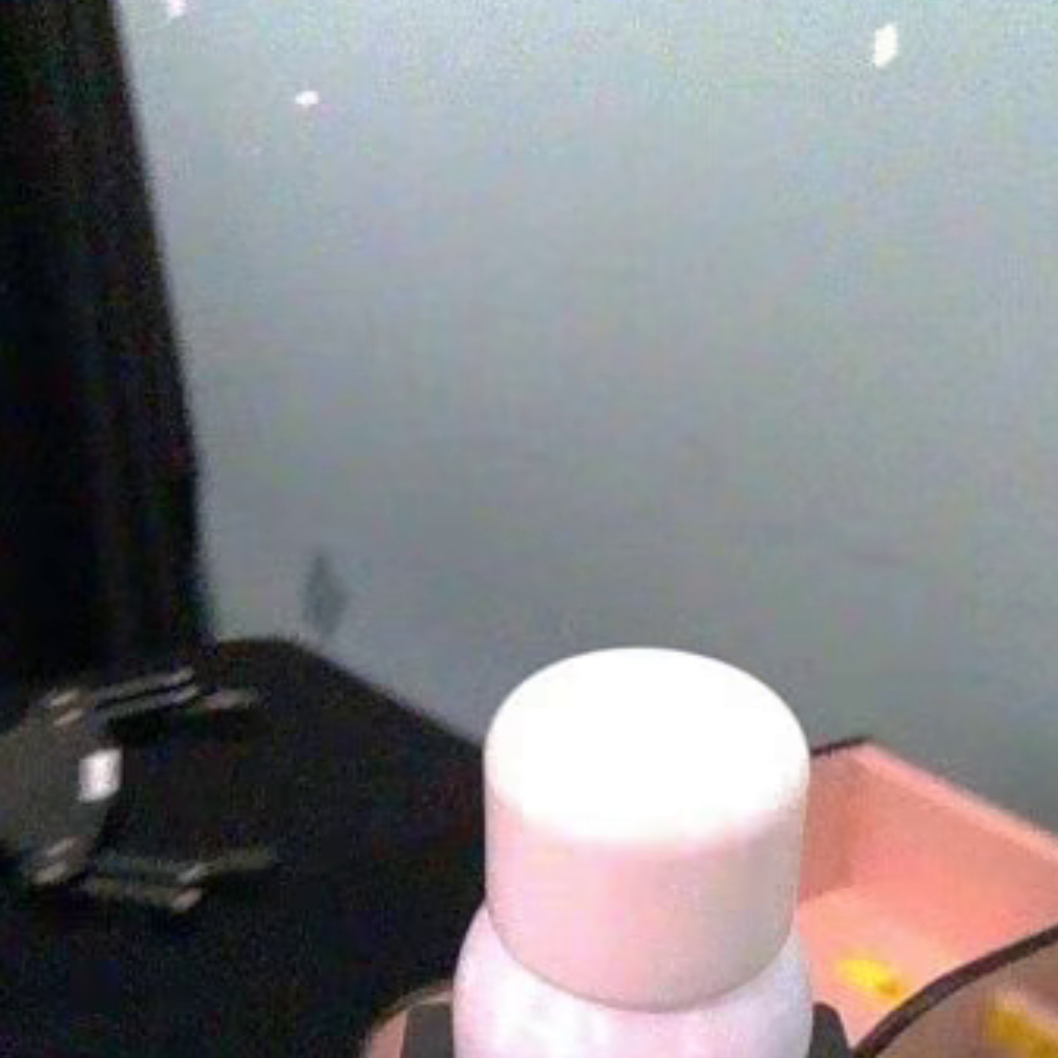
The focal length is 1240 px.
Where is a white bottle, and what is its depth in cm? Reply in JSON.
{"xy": [631, 990], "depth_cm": 11.8}
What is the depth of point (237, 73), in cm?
80.7
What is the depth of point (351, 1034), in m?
0.497
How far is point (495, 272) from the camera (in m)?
0.641
